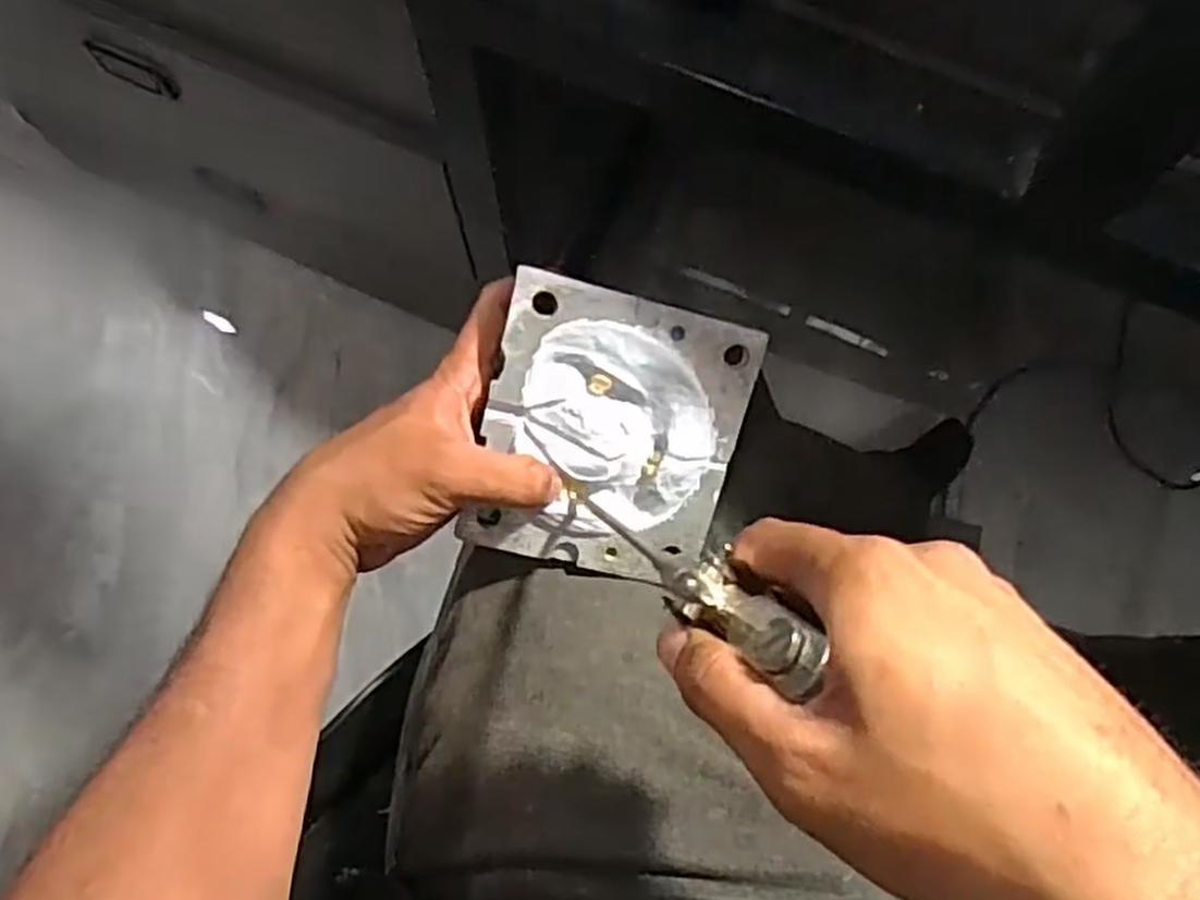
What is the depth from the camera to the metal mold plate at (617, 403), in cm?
38.3
